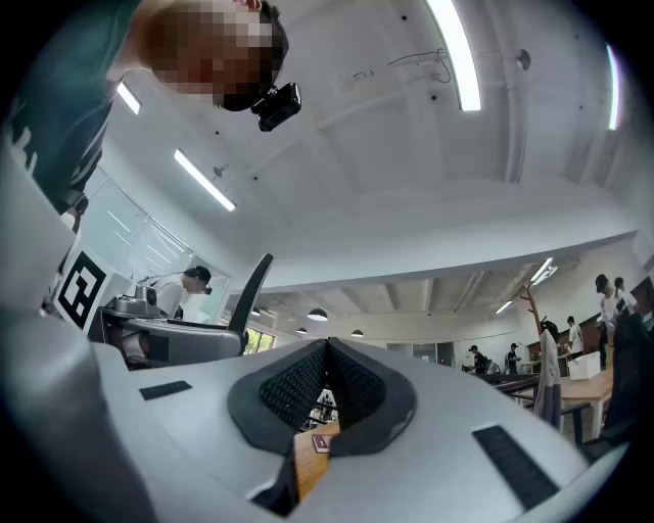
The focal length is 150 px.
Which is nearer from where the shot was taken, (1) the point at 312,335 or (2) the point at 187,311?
(2) the point at 187,311

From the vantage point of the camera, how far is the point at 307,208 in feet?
9.768

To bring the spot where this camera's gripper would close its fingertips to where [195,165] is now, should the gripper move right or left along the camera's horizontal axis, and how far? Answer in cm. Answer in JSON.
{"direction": "left", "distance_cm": 173.8}

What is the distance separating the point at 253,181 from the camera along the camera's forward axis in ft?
8.463

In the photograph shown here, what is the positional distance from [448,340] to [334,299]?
480.0cm

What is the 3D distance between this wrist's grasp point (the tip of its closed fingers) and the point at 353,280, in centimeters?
177.4

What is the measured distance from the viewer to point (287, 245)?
2.901 m

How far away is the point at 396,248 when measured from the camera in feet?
5.753

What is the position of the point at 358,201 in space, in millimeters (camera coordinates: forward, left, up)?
(2600, -535, 1066)

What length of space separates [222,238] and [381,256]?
10.483ft

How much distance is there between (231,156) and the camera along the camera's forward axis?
215.8 cm

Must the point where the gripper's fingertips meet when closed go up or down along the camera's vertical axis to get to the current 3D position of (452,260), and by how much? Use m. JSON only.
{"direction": "up", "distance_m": 0.064}

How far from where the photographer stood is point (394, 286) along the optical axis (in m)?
4.682

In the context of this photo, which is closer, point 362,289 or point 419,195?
point 419,195

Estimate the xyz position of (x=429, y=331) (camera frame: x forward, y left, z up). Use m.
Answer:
(5.204, -4.047, -2.765)

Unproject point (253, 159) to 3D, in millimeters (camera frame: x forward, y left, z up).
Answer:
(2210, 1259, 1744)

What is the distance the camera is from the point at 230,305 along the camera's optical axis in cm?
547.2

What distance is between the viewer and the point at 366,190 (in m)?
2.445

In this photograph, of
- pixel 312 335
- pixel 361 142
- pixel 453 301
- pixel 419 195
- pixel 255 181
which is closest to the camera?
pixel 361 142

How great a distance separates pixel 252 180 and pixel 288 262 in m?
1.720

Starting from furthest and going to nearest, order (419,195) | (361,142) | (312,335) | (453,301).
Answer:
(312,335)
(453,301)
(419,195)
(361,142)

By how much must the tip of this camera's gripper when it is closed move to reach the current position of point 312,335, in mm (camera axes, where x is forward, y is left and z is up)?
(6839, 739, -3456)

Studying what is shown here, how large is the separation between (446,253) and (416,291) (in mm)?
3855

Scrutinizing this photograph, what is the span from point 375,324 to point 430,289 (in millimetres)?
2977

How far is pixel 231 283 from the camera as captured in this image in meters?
2.990

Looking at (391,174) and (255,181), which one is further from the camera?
(255,181)

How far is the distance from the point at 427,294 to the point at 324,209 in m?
4.054
